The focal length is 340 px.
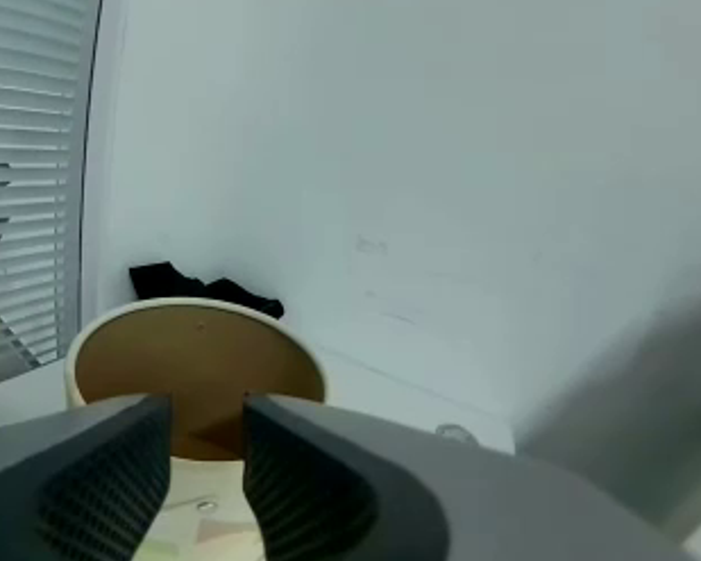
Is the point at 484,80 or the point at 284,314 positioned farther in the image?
the point at 284,314

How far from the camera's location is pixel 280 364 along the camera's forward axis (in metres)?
0.297

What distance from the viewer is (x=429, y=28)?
0.465 meters

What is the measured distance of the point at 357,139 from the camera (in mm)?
535

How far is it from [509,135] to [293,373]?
17.41 inches

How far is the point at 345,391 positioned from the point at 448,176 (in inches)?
14.33

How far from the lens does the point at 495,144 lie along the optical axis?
19.58 inches

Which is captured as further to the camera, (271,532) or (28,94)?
(28,94)

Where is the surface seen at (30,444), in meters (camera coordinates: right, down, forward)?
(-0.067, 0.043, 0.054)

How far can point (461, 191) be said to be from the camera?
0.527 metres

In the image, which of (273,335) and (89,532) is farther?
(273,335)

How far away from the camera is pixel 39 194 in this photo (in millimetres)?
291

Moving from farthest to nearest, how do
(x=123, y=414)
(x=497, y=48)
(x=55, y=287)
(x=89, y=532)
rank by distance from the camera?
(x=497, y=48) > (x=55, y=287) > (x=123, y=414) > (x=89, y=532)

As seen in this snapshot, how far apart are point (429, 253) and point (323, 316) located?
211 millimetres

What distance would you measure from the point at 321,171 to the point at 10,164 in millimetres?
464

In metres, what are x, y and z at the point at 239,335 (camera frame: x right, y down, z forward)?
(-0.095, 0.050, 0.296)

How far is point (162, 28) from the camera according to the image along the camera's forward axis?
0.355 metres

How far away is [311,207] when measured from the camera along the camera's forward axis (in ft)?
1.908

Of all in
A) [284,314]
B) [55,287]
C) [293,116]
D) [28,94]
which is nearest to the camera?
[28,94]

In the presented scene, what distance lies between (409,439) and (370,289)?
514 mm

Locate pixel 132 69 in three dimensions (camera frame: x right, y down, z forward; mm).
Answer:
(-268, -281, 333)

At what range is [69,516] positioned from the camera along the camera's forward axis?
5.0 centimetres

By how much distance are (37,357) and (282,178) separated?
0.499 metres
